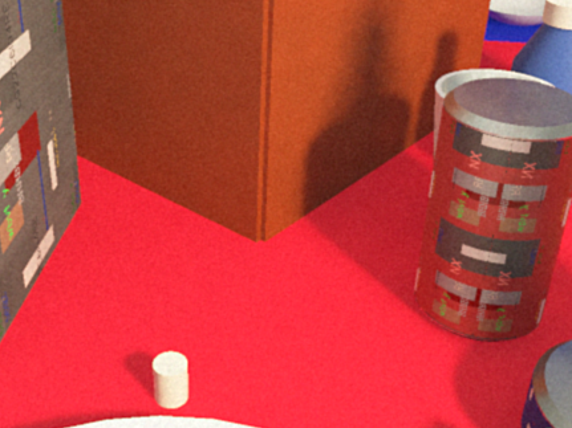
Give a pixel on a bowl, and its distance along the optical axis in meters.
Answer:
(518, 7), 0.884 meters

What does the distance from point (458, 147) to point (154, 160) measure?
220 millimetres

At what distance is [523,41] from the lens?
2.673 feet

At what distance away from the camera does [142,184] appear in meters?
0.528

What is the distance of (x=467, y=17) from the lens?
1.971 feet

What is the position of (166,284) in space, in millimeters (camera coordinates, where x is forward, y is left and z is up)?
(437, 68, -40)

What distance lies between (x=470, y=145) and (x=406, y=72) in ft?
0.667

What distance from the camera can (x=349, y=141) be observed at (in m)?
0.520

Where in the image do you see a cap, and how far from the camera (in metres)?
[170,379], 0.348 metres

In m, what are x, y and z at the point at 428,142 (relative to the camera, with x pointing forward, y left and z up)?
(0.608, -0.109, 0.056)

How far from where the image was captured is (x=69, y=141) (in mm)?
469

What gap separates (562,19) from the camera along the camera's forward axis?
0.467 meters

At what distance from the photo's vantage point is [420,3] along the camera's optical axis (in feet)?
1.738

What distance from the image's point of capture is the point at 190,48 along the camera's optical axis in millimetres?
444
